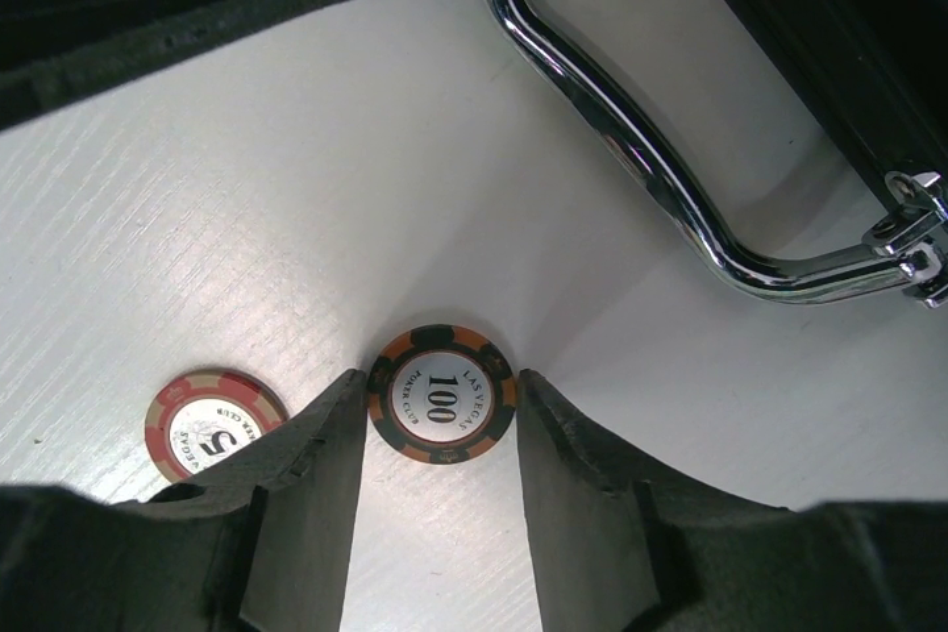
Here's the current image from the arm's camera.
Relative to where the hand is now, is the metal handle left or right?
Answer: Right.
